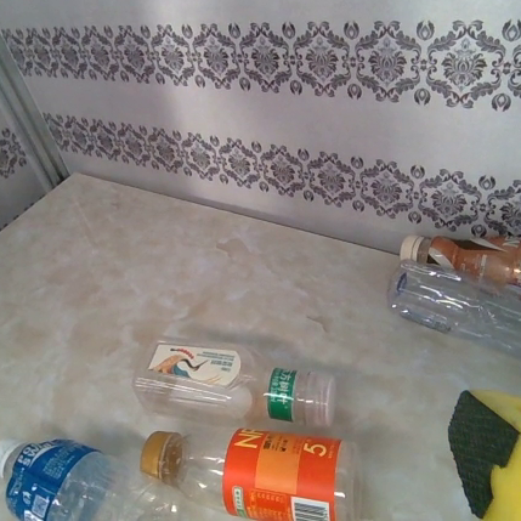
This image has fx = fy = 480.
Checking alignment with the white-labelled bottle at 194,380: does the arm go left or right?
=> left
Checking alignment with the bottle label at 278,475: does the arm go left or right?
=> right
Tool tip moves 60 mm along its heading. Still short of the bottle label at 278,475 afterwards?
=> yes
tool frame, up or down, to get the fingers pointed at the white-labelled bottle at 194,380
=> down
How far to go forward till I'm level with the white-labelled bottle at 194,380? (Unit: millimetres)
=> 224
